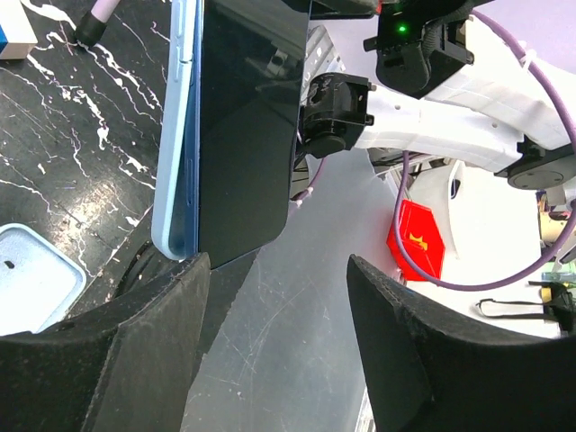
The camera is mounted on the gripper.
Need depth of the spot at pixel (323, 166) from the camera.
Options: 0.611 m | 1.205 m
0.611 m

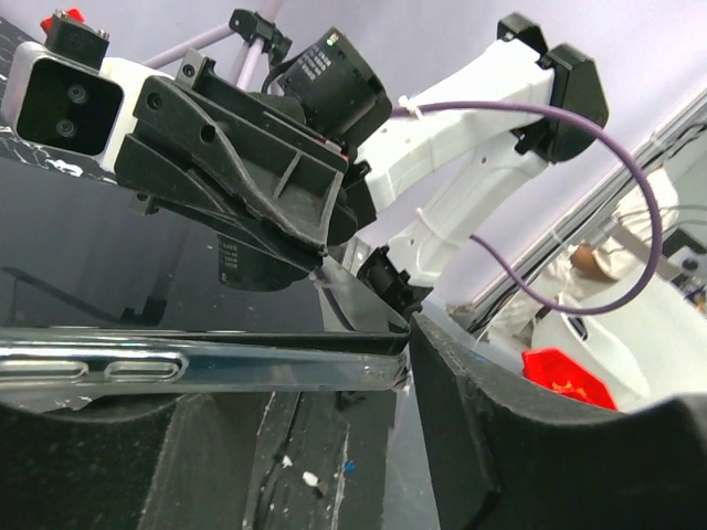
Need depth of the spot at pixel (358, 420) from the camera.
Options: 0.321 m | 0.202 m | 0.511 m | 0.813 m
0.511 m

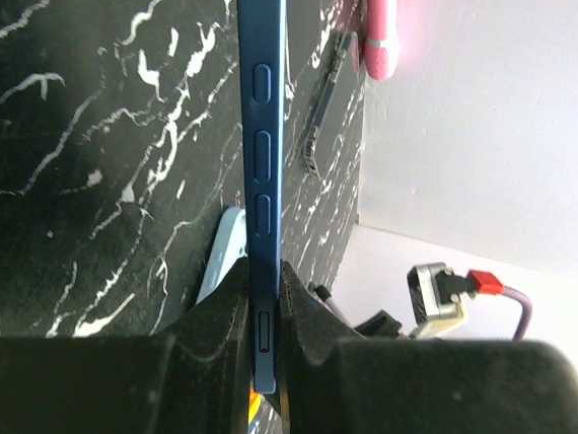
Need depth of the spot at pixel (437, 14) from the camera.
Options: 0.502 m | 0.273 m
0.502 m

